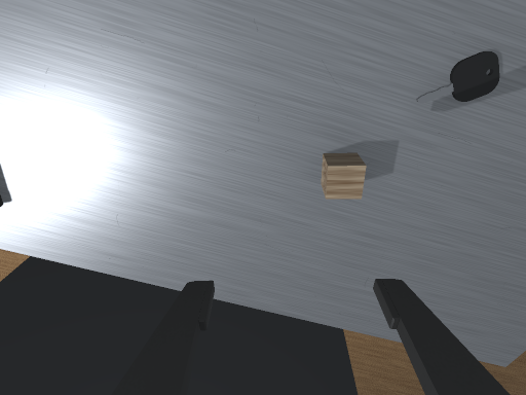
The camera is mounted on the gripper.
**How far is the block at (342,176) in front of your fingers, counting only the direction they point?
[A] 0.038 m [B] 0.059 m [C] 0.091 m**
[C]

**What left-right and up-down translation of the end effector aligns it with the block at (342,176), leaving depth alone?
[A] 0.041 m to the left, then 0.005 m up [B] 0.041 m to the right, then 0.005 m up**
[B]

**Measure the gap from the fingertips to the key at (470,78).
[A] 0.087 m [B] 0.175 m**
[B]

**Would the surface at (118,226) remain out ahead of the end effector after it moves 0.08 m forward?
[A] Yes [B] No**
[A]

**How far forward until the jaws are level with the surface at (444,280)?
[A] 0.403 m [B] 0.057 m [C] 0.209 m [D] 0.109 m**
[D]

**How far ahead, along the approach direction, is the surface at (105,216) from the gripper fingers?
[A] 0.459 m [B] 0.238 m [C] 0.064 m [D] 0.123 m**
[D]

